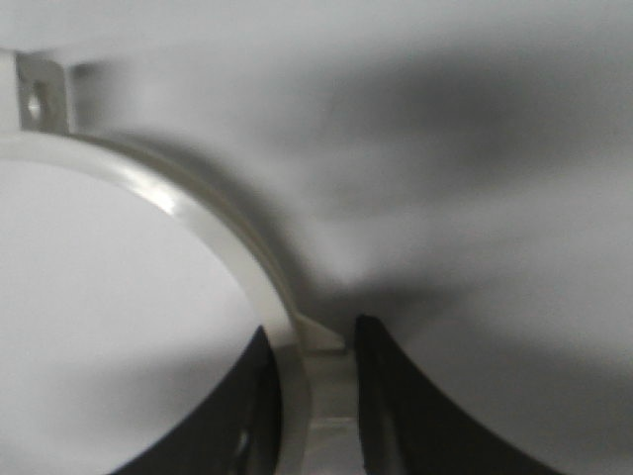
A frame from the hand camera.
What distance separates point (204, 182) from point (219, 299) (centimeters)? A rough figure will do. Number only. 3
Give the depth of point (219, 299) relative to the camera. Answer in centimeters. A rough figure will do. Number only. 13
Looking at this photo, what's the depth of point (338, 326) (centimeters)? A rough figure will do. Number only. 12
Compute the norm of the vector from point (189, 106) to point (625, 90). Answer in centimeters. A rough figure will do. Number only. 10
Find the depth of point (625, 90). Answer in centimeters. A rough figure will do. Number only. 11
